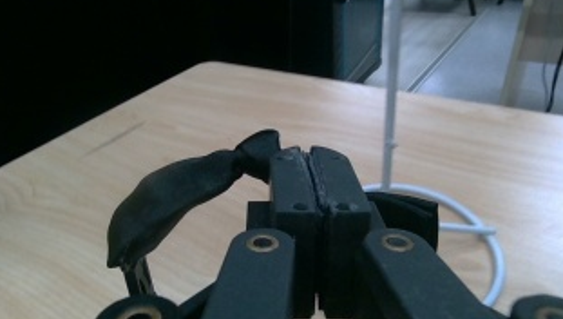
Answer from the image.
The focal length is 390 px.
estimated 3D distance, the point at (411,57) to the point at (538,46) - 108.5 cm
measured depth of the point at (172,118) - 48.7 cm
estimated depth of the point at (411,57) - 234.1 cm
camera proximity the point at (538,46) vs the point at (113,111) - the point at (113,111)
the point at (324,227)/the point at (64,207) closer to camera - the point at (324,227)
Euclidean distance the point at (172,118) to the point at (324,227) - 43.8 cm
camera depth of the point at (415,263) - 6.4 cm
